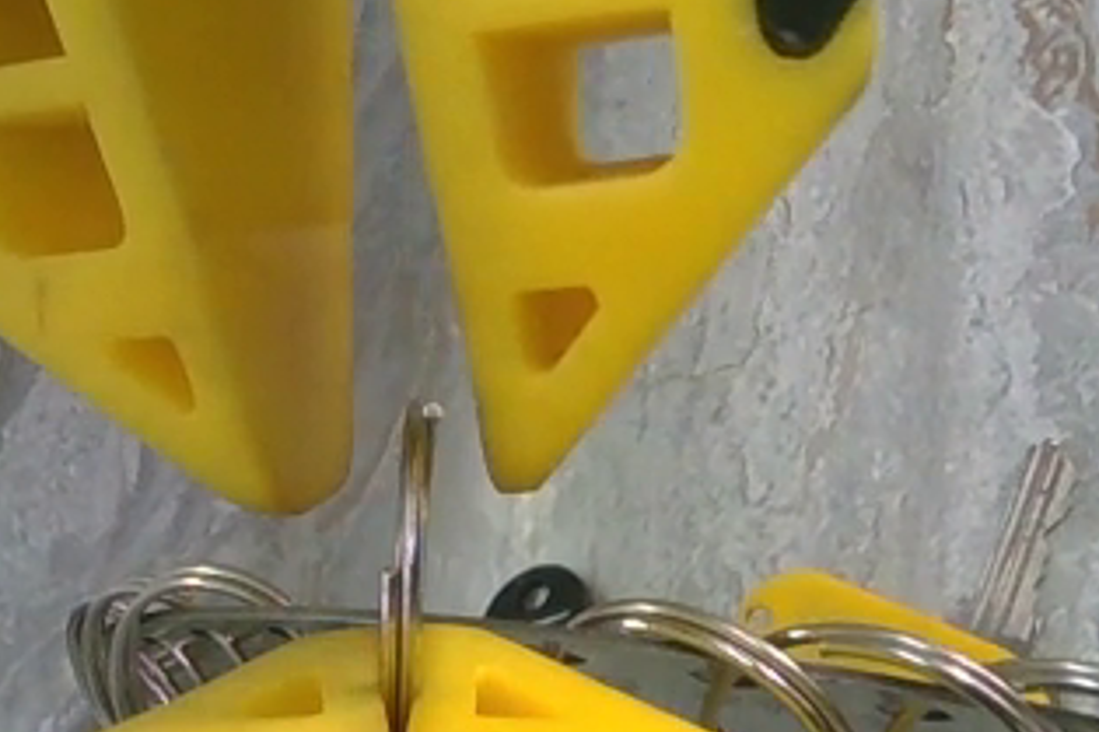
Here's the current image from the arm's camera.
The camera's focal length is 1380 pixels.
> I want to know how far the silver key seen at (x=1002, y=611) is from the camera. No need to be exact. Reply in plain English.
Close to 8 inches.
